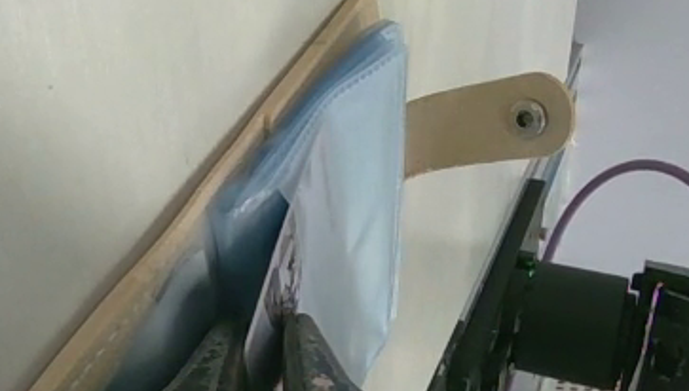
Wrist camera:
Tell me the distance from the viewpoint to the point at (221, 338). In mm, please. 123 mm.
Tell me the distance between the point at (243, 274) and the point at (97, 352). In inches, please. 1.5 in.
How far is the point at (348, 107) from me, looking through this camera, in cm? 16.8 cm.
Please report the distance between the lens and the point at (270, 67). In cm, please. 15.2 cm.
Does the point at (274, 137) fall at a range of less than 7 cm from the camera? No.
